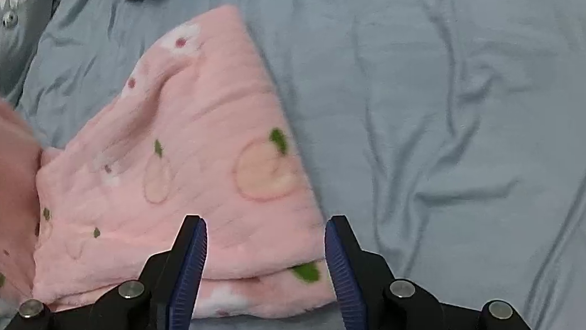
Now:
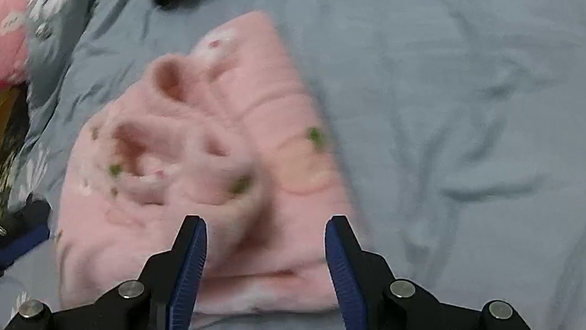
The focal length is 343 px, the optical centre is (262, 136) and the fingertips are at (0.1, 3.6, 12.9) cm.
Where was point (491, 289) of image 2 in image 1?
[463, 291]
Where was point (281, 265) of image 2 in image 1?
[249, 270]
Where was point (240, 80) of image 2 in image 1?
[203, 78]
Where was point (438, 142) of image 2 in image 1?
[411, 145]
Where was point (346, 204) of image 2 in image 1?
[314, 209]
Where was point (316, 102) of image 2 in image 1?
[283, 102]
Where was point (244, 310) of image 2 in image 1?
[211, 314]
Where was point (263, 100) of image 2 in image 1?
[225, 100]
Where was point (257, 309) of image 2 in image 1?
[223, 314]
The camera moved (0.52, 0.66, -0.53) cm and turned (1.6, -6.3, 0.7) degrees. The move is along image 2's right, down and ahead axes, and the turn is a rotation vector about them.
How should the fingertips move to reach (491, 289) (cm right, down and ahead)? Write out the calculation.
Same point in image 1: (463, 291)
Lens distortion: too large to triangulate
Depth by eye ≈ 15.1 cm
Right of the camera ≈ 13.3 cm
Down from the camera ≈ 8.8 cm
From the fingertips = (right, down, depth) − fingertips = (13.3, 8.8, 15.1) − (0.1, 3.6, 12.9) = (13.2, 5.2, 2.2) cm
Would closing now pinch that exact spot? no
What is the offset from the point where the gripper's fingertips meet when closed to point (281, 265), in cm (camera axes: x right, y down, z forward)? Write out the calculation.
Same point in image 1: (249, 270)
Lens distortion: small
Corrected for the turn = (249, 270) rotated by (-1.6, 6.3, -0.7) degrees = (289, 281)
Shift in y = 281 − 265 = 16 px
Pixels from centre = 281 − 136 = 145 px
Depth = (focal length × move down − pixels from centre × move ahead) ÷ shift = (343 × 0.66 − 145 × (-0.53)) ÷ 16 = (226.38 − (-76.85)) ÷ 16 = 303.23 ÷ 16 = 19.0 cm
Right of the camera ≈ 1.1 cm
Down from the camera ≈ 7.4 cm
From the fingertips = (right, down, depth) − fingertips = (1.1, 7.4, 19.0) − (0.1, 3.6, 12.9) = (1.0, 3.8, 6.1) cm
Would closing now pinch that exact spot? no
